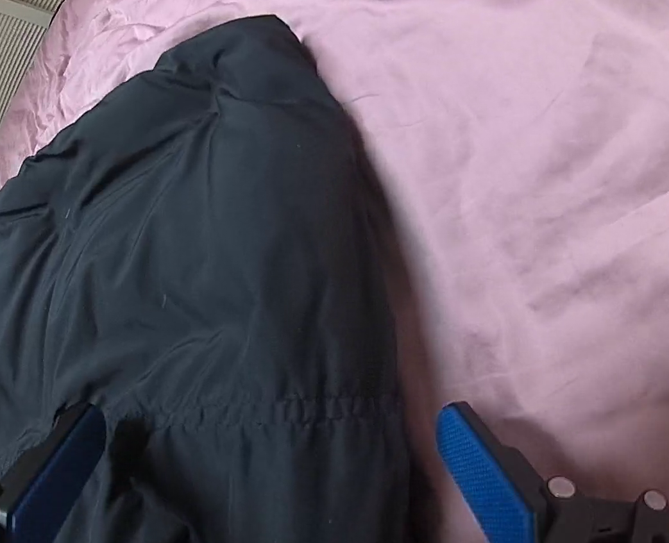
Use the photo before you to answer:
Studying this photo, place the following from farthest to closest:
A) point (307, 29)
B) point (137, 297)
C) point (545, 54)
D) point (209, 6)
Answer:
point (209, 6) > point (307, 29) > point (137, 297) > point (545, 54)

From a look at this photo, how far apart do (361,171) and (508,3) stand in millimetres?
84

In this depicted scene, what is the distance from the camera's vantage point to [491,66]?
0.109 m

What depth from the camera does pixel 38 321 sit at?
14.6cm

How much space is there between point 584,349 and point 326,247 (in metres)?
0.078

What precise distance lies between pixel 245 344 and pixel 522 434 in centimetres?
8.2

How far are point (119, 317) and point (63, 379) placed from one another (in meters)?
0.036

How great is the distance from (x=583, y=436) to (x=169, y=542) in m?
0.119

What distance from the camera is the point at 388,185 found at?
0.427 ft

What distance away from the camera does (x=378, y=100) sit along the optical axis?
0.134 m

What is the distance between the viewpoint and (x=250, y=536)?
83 mm

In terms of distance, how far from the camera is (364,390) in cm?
10.0

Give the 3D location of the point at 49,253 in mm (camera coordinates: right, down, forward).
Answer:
(-145, -11, 165)

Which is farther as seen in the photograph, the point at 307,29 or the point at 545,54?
the point at 307,29

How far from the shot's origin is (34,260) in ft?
0.530

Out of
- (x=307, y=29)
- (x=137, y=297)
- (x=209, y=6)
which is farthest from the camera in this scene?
(x=209, y=6)

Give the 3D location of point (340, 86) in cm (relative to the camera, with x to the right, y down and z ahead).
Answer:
(0.4, -7.2, 14.4)

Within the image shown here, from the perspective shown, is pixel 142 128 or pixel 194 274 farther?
pixel 142 128

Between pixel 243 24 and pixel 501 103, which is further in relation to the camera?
pixel 243 24

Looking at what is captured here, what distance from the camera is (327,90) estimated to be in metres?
0.147

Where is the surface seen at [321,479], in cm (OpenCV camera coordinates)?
(-0.2, 5.2, 8.9)

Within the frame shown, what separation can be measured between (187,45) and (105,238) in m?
0.102

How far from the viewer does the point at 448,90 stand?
4.63 inches
